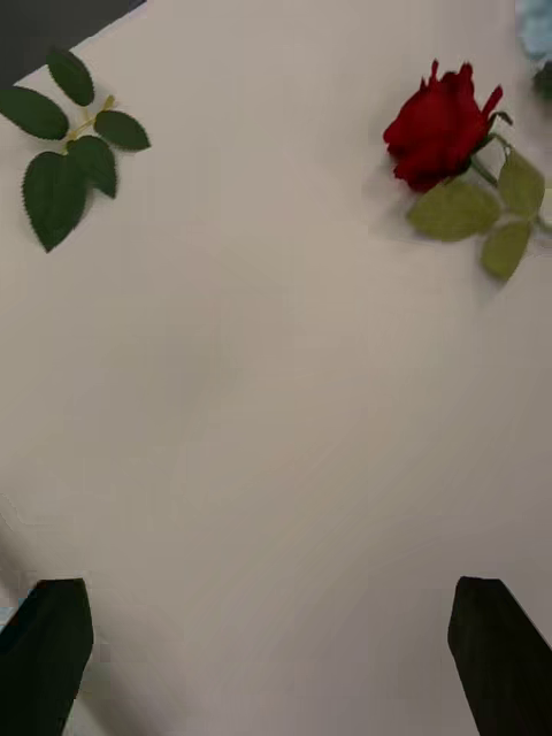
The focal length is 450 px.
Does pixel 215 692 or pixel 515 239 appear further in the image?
pixel 515 239

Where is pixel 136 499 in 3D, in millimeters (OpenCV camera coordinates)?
(-88, 84, 289)

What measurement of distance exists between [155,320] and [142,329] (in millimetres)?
12

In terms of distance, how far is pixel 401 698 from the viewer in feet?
0.88

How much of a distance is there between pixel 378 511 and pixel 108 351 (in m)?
0.21

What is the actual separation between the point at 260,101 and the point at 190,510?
12.98 inches

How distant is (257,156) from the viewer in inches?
14.22

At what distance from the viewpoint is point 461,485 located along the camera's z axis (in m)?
0.30

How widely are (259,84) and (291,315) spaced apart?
0.696 feet

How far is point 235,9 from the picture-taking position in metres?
0.40

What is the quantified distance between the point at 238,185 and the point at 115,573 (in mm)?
290

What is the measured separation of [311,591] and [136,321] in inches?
8.45

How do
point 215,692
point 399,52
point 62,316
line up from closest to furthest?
point 215,692 < point 62,316 < point 399,52

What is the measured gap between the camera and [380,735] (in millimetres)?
261

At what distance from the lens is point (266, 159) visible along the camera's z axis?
36.1 cm

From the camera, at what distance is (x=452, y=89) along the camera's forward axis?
31.2 cm

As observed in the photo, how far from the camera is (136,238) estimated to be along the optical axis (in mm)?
337

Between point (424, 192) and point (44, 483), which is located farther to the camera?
point (424, 192)

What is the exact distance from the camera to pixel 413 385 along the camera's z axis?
31.7 cm

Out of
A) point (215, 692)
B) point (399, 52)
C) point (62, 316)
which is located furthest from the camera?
point (399, 52)

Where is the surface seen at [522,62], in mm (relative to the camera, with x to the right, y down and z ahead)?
(224, -275, 401)

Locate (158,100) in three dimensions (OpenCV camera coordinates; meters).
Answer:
(-0.096, -0.223, 0.371)
